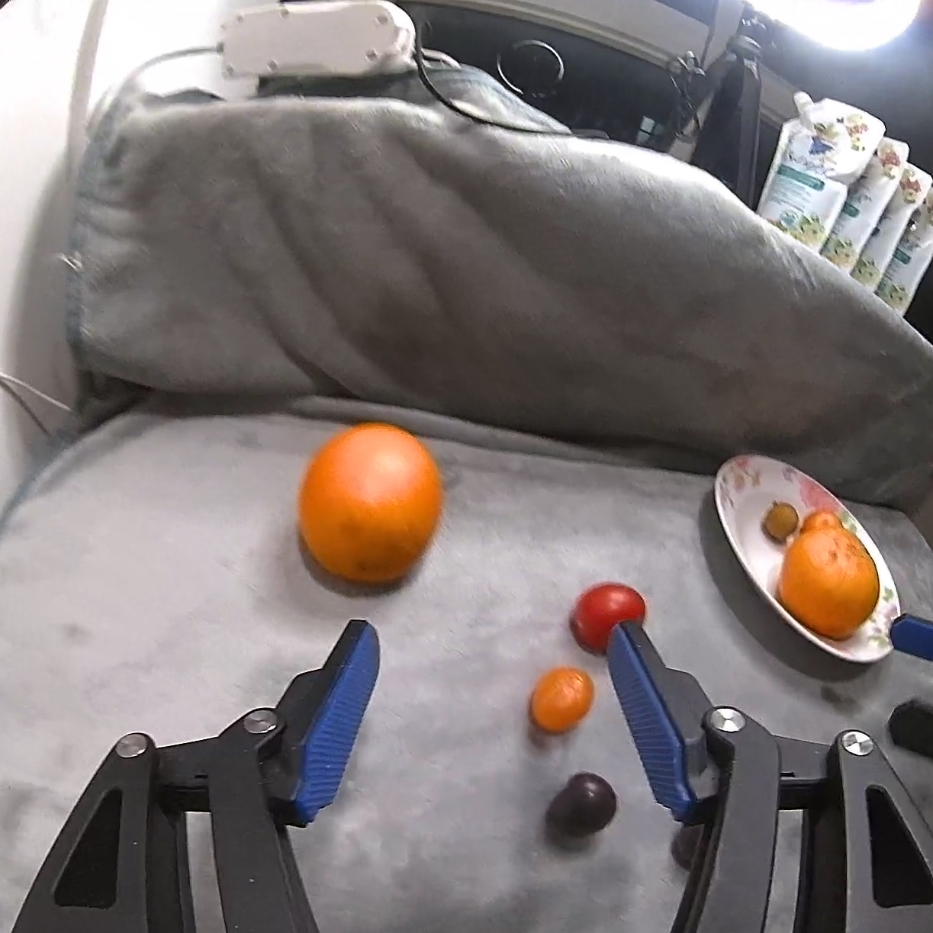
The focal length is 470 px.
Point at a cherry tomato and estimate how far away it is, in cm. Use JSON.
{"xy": [607, 604], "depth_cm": 19.9}
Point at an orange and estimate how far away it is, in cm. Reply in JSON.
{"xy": [370, 500], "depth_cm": 17.7}
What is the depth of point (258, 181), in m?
0.177
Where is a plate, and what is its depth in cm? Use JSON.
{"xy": [751, 484], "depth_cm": 31.0}
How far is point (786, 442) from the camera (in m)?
0.327
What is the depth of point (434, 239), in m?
0.206
